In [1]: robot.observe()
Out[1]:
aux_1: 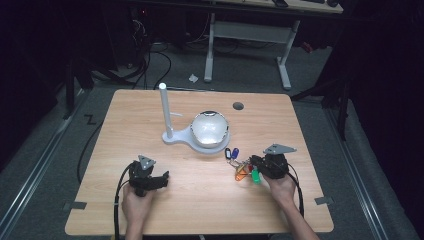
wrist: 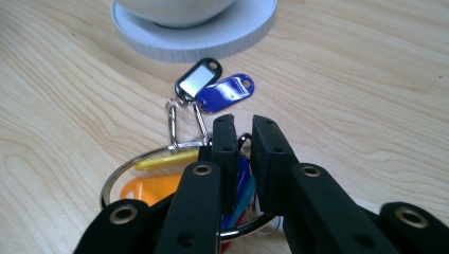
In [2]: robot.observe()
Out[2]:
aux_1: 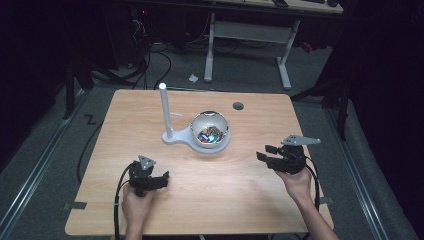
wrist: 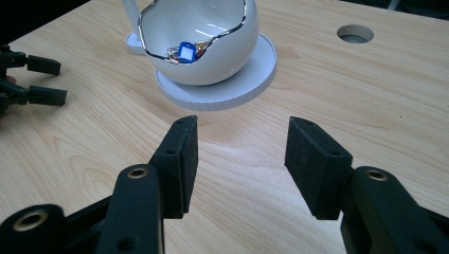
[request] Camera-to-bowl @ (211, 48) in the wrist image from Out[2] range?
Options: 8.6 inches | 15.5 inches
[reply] 8.6 inches
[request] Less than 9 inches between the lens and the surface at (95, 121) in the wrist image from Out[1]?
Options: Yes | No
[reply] Yes
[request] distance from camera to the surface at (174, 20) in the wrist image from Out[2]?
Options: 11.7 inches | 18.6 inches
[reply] 11.7 inches
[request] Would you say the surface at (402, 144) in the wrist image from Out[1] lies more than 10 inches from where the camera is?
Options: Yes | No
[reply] No
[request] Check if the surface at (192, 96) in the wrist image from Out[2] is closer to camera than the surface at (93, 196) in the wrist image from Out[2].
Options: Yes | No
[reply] No
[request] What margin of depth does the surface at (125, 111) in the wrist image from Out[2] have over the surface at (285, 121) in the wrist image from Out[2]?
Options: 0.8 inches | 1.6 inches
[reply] 1.6 inches
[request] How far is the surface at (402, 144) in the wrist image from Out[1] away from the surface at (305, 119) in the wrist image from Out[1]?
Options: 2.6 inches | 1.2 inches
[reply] 2.6 inches
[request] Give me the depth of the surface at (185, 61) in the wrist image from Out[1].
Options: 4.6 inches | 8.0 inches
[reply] 8.0 inches
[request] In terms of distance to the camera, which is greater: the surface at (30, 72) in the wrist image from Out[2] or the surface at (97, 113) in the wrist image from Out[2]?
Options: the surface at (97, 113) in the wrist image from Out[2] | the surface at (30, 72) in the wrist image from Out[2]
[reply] the surface at (30, 72) in the wrist image from Out[2]
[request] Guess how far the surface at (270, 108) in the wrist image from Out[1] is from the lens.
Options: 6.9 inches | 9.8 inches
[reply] 6.9 inches
